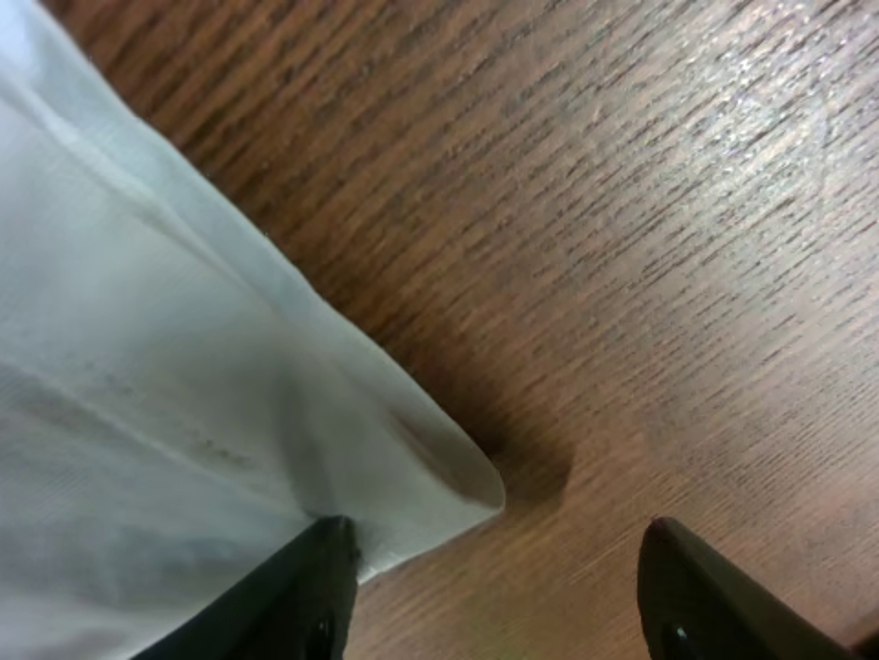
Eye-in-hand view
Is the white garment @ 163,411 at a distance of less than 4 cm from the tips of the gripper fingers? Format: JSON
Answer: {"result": false}
